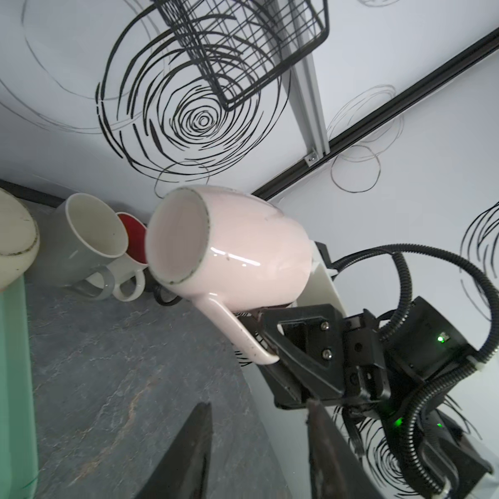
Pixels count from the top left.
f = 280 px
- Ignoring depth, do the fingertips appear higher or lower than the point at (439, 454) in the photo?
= Higher.
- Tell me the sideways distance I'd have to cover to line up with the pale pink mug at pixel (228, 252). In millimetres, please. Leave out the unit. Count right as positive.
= -17
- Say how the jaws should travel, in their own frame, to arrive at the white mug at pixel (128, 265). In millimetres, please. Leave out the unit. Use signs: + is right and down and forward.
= -185, 105, 280
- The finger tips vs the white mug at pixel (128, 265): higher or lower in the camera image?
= Lower.
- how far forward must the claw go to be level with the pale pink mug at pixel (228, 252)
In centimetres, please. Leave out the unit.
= 6.9
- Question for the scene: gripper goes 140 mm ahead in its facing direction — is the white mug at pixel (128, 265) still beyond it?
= Yes.
